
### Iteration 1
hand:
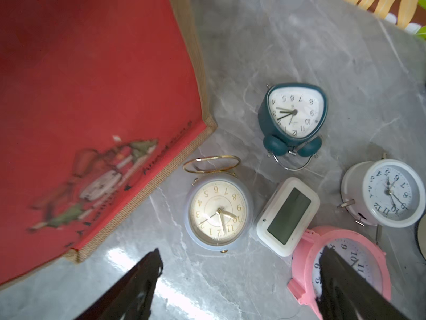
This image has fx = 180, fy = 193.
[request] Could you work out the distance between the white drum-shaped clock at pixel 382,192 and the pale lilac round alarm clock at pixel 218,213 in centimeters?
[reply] Roughly 21.9 centimetres.

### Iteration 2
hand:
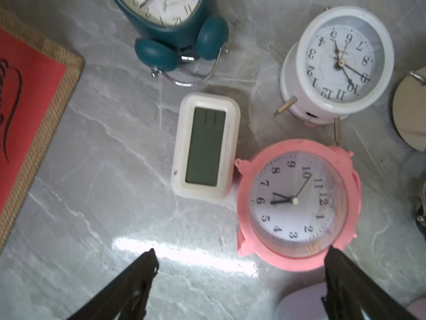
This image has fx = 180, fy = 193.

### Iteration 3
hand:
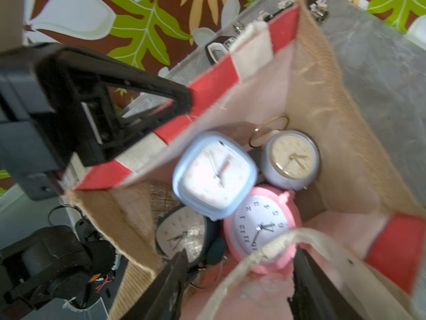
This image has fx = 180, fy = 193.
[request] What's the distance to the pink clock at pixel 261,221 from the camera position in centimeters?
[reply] Roughly 25.1 centimetres.
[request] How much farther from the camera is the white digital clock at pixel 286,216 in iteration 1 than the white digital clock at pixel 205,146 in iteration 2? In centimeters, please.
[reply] 7.1 centimetres.
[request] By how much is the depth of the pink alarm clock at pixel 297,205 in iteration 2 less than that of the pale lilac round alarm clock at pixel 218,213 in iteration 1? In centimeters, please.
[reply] 4.7 centimetres.
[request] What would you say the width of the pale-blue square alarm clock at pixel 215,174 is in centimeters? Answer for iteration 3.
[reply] Roughly 9.1 centimetres.
